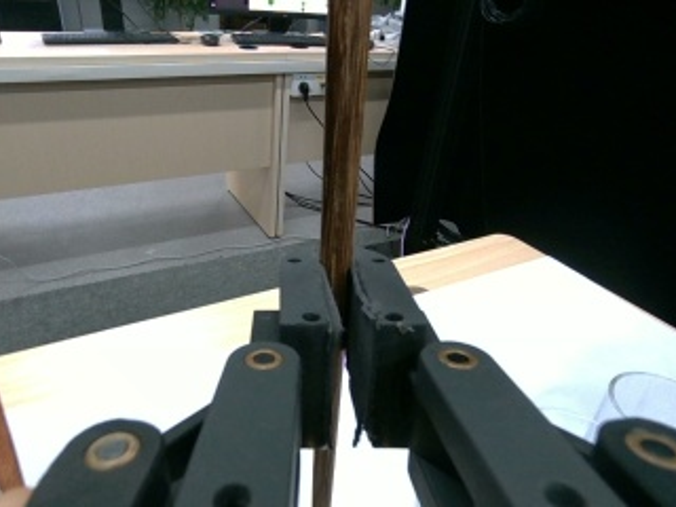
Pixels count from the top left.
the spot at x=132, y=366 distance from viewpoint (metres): 0.4
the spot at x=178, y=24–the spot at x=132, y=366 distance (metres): 4.7
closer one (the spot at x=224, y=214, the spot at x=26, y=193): spot at x=26, y=193
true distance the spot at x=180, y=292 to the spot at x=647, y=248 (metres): 1.4
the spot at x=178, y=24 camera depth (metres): 4.3
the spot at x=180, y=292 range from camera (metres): 1.6
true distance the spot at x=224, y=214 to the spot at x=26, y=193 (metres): 0.9
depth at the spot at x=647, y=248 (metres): 1.2
